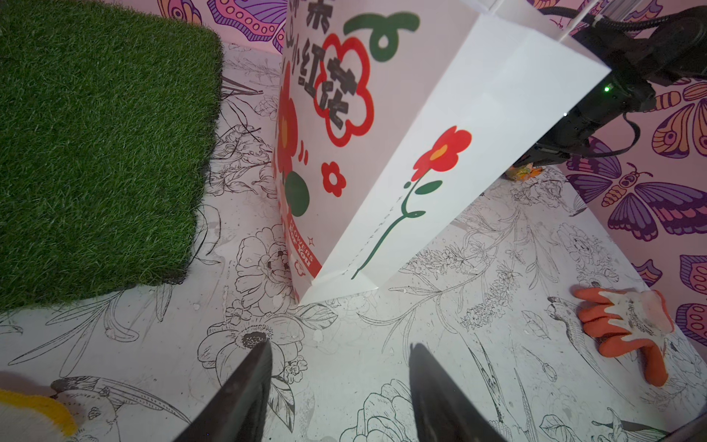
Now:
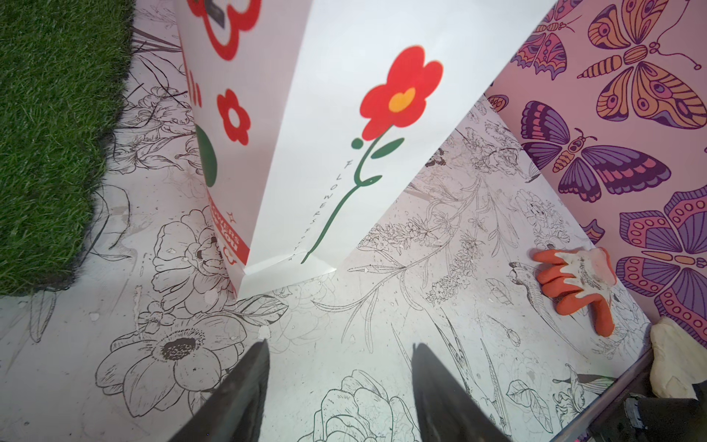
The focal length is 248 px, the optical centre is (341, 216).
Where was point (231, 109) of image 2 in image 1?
[332, 173]
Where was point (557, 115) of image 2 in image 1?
[607, 148]
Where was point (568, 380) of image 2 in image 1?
[610, 425]
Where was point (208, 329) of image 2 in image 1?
[275, 327]
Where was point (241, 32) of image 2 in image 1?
[353, 135]
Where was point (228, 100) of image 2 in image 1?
[331, 167]
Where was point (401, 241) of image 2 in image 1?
[438, 266]
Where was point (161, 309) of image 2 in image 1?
[241, 306]
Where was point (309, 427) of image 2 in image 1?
[353, 421]
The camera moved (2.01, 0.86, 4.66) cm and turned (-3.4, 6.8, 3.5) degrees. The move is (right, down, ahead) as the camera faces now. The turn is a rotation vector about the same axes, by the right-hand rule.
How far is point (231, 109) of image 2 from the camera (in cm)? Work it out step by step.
Same point in image 1: (332, 173)
Lens distortion: small, but non-square pixels can throw off triangulation
Estimated depth: about 9.9 cm
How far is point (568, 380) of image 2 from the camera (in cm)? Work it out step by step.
Same point in image 1: (610, 425)
Lens distortion: small, but non-square pixels can throw off triangulation
Estimated depth: about 33.4 cm
